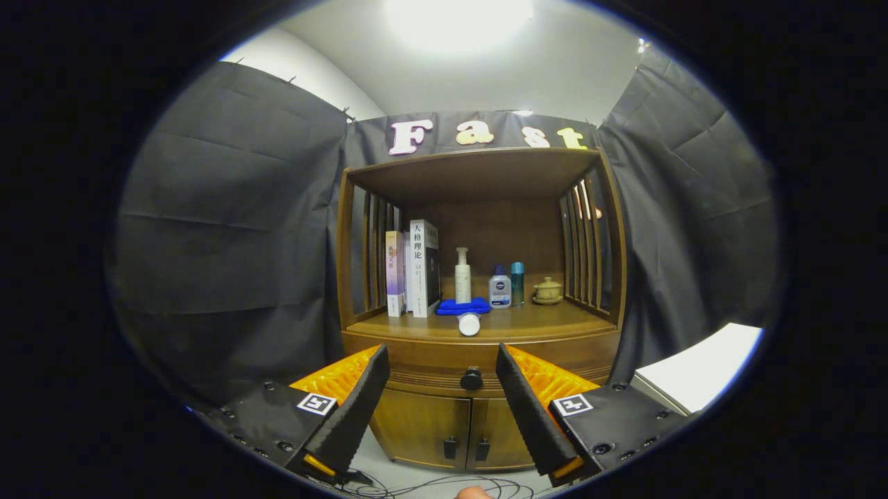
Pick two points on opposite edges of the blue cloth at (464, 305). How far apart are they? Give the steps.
Actual size ≈ 13.8 cm
Endpoints: (437, 307), (489, 304)
Size in pixels = √((489 − 437)² + (307 − 304)²) = 52 px
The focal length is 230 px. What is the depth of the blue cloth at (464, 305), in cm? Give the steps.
Depth = focal length × actual size / size in pixels = 230 × 13.8 / 52 = 61.0 cm
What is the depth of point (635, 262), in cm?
90.5
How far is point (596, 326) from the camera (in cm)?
36.7
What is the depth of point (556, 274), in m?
0.704
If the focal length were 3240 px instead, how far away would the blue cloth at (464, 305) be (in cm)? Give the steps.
Depth = focal length × actual size / size in pixels = 3240 × 13.8 / 52 = 859.8 cm
